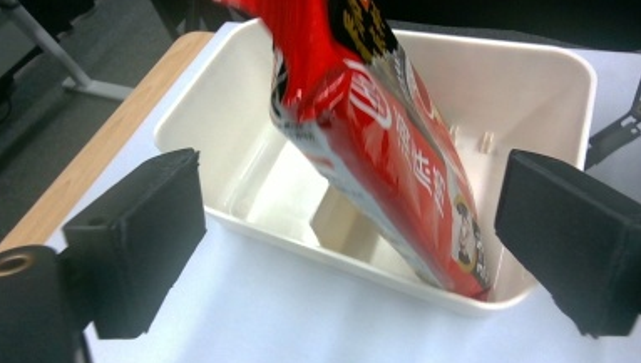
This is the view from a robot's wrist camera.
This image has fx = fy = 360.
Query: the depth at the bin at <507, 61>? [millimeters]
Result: 220 mm.
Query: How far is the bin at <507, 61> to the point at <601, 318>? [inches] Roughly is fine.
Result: 7 in.
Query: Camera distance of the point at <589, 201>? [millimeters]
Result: 72 mm.
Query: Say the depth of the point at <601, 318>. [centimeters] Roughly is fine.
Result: 7 cm.
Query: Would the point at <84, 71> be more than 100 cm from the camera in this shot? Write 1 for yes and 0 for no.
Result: 1
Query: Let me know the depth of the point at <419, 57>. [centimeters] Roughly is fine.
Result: 24 cm.
